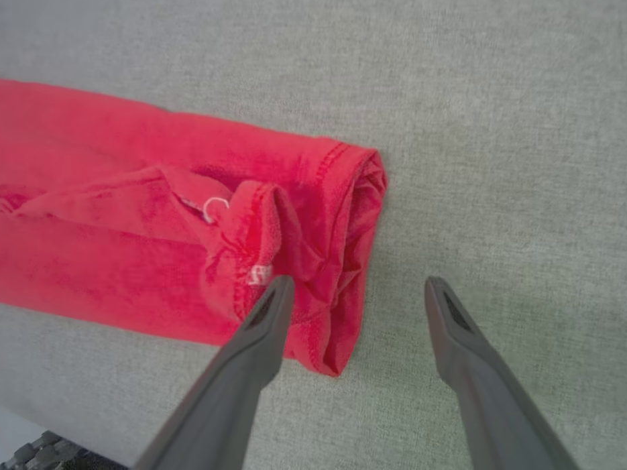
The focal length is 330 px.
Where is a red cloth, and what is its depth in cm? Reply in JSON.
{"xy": [121, 212], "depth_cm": 16.6}
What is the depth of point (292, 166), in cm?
14.9
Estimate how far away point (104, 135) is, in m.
0.188
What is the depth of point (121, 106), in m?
0.195
